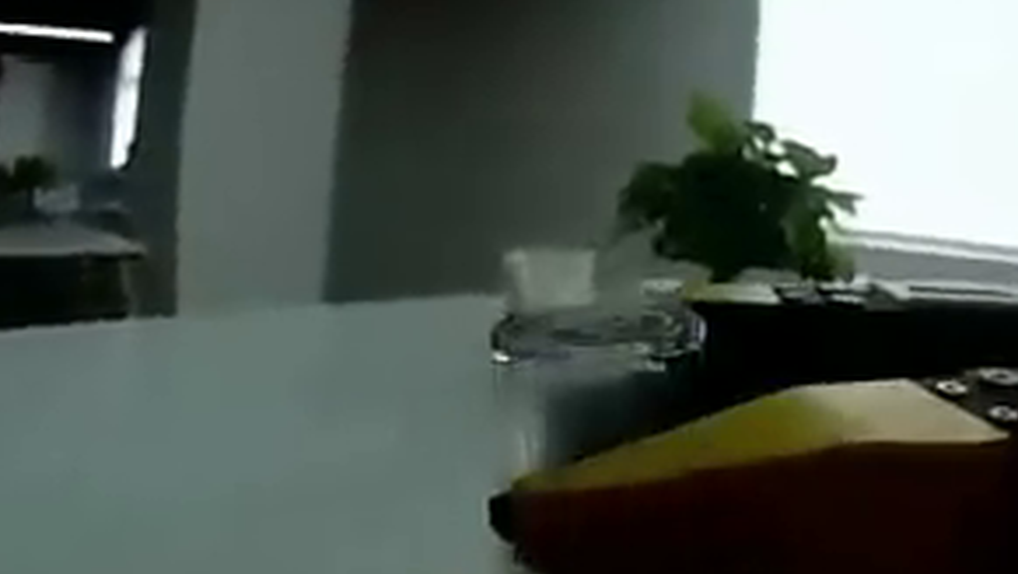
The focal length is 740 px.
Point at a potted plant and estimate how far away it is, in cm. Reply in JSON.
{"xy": [750, 204], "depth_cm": 103.4}
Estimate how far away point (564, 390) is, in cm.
8.2
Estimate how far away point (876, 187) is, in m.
2.384
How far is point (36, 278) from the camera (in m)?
2.184
